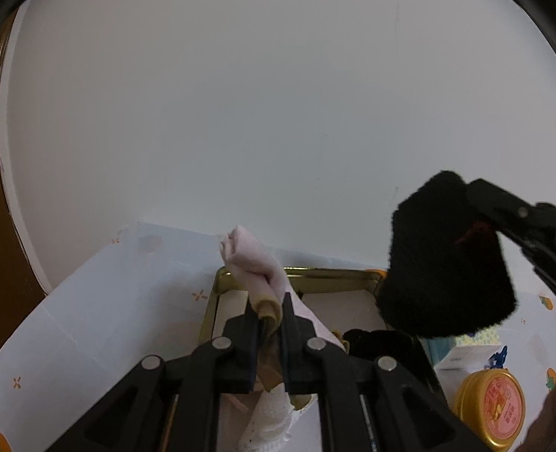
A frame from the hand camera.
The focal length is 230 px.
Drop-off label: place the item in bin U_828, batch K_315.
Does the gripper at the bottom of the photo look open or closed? The gripper looks closed, with its fingers pinched together on some fabric.
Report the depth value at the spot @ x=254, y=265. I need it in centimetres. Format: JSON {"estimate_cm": 10.7}
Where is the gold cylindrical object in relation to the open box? The gold cylindrical object is next to the open box, on its right side.
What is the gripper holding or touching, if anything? A pale, soft piece of fabric
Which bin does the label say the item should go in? The label says the item should go in bin U_828.
